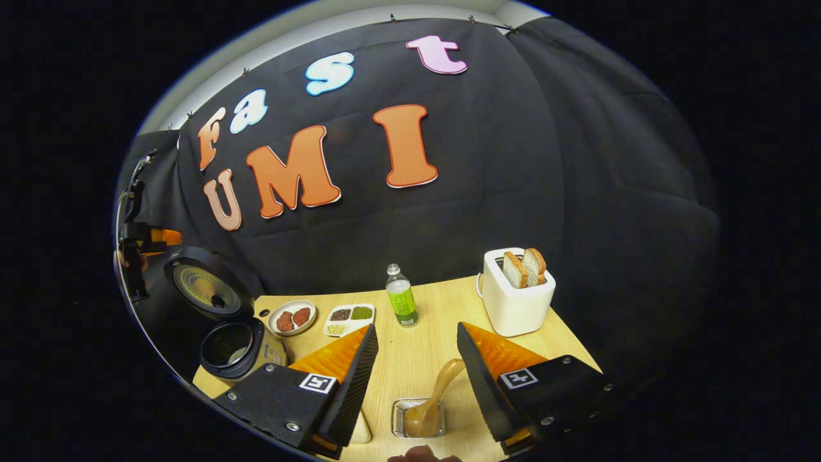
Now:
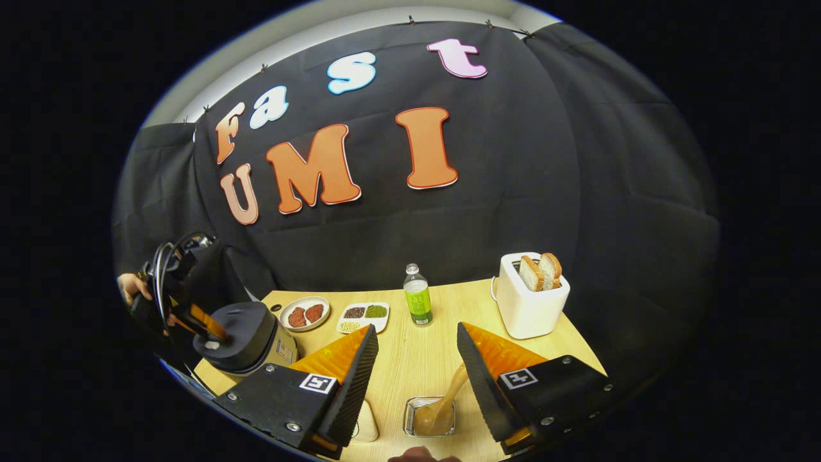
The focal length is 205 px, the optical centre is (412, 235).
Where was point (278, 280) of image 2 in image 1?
[265, 285]
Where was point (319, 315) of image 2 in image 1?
[306, 318]
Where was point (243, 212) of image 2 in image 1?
[226, 218]
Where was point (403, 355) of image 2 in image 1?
[391, 356]
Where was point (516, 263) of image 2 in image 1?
[499, 259]
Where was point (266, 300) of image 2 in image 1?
[254, 305]
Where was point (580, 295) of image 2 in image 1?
[567, 290]
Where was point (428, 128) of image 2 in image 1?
[406, 125]
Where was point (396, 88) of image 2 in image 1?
[374, 86]
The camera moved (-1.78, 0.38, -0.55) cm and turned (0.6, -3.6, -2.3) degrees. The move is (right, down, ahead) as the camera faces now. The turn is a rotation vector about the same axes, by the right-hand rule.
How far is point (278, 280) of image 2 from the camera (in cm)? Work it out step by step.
Same point in image 1: (265, 285)
Lens distortion: too large to triangulate
Depth ~ 81.3 cm
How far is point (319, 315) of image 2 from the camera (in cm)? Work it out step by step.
Same point in image 1: (306, 318)
Lens distortion: too large to triangulate
Depth ~ 58.5 cm
